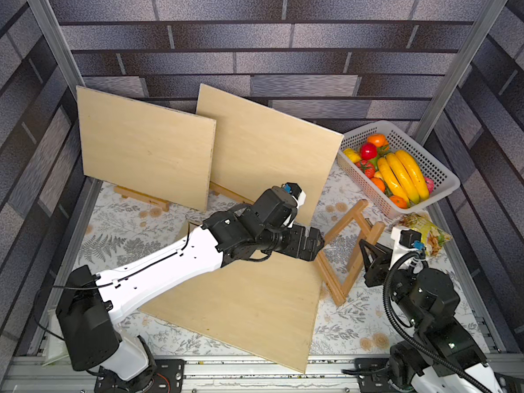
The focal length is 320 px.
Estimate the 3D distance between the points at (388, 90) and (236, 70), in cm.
51.8
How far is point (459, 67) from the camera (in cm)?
98.1
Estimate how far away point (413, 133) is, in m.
1.22
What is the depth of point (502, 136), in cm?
84.1
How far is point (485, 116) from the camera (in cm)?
90.3
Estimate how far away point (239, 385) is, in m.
0.75
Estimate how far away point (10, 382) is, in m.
0.76
